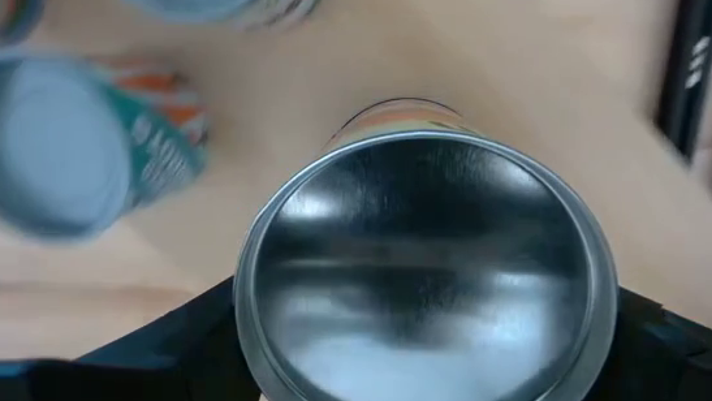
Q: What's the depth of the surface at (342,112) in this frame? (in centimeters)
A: Approximately 18.1 centimeters
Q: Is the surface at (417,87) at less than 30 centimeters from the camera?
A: Yes
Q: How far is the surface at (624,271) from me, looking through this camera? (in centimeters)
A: Approximately 18.4 centimeters
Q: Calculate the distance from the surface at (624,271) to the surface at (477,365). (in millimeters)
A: Approximately 142 millimeters
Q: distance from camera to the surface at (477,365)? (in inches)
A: Approximately 3.1 inches
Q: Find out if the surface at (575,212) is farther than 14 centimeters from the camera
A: No
